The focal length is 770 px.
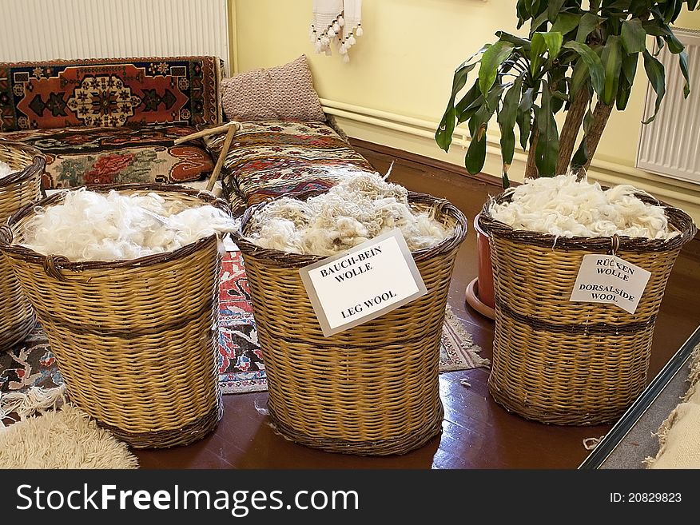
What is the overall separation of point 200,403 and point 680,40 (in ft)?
6.40

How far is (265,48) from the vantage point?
4.43 m

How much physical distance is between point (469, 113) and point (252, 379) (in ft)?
2.99

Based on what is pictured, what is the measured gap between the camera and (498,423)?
178cm

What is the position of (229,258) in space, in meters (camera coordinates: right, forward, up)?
(-0.41, 2.62, 0.01)

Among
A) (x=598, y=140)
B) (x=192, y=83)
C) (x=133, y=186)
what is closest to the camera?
(x=133, y=186)

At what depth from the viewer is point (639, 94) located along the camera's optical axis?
109 inches

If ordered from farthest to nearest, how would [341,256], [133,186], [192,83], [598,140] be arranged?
1. [192,83]
2. [598,140]
3. [133,186]
4. [341,256]

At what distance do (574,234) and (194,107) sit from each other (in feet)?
9.19

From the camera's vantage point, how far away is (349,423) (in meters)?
1.58

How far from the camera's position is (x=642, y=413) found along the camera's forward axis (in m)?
1.54

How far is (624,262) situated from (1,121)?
3156 millimetres

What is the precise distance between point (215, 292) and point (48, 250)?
0.34 m

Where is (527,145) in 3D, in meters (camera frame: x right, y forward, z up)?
(0.73, 3.17, 0.48)

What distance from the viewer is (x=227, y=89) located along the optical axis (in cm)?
402

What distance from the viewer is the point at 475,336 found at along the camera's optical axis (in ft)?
7.11

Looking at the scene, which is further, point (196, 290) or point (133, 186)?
point (133, 186)

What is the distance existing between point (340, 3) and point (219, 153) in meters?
0.93

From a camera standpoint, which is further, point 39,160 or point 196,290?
point 39,160

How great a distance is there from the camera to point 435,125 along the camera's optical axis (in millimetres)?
3539

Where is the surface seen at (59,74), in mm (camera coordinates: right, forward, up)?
(-1411, 3750, 912)

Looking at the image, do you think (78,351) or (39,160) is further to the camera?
(39,160)

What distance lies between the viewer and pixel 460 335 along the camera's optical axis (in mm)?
2164
